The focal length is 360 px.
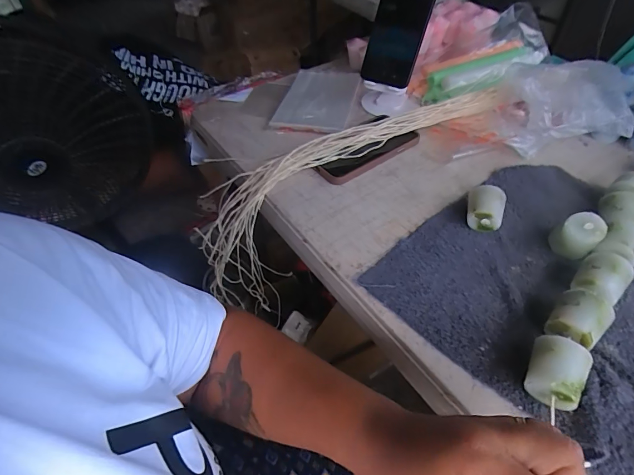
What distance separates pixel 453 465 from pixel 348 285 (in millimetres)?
198

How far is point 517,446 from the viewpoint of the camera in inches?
7.48

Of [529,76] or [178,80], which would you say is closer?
[529,76]

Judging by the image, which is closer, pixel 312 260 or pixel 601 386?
pixel 601 386

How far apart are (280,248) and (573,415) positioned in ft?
2.187

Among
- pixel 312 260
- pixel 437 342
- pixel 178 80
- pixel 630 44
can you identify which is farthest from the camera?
pixel 178 80

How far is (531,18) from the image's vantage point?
0.633m

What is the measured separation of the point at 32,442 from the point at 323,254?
279 mm

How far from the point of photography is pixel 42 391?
6.60 inches

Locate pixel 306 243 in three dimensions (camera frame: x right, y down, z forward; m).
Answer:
(-0.012, 0.007, 0.411)

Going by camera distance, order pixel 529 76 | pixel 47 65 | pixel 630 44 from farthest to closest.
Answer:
pixel 630 44
pixel 47 65
pixel 529 76

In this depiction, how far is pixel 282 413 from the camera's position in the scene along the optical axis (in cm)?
27.2

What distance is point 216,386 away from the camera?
0.305m

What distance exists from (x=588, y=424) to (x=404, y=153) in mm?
355

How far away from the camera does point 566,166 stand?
0.486m

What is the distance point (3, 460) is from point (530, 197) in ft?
1.674

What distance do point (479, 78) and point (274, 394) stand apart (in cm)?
53.4

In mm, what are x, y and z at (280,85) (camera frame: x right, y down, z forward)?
(-67, -279, 656)

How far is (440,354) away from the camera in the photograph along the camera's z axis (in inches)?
12.32

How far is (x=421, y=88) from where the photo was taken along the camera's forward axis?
0.599 meters

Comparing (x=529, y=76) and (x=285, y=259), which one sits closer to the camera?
(x=529, y=76)

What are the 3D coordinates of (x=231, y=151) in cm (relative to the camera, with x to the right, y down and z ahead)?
(-12.6, -12.8, 52.8)

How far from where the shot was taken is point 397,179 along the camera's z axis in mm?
467
